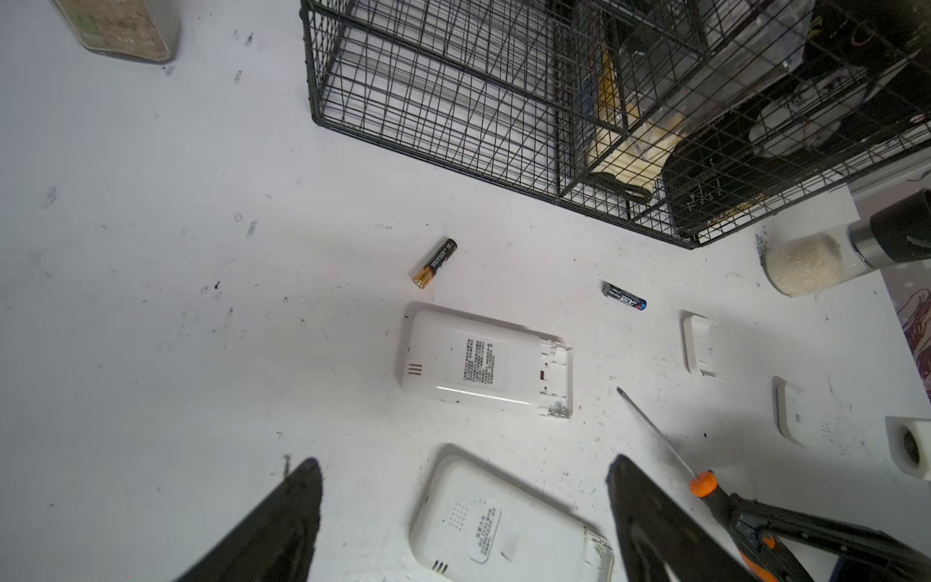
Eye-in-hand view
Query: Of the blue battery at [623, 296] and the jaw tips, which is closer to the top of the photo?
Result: the blue battery at [623, 296]
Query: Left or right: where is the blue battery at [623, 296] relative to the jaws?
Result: right
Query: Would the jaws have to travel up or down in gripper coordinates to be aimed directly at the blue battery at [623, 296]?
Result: down
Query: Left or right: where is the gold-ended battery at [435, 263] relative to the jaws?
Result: left
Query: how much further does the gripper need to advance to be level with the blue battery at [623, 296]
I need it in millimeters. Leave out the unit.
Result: 197
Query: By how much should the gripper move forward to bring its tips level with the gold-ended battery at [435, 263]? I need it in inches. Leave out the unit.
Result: 6
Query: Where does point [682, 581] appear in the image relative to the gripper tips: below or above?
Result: below
